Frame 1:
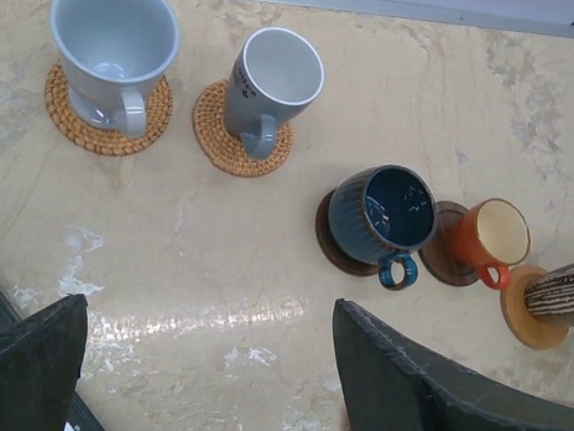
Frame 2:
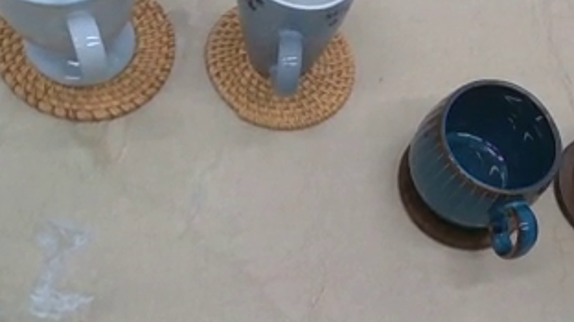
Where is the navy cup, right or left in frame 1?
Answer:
Right.
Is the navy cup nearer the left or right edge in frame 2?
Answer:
Right.
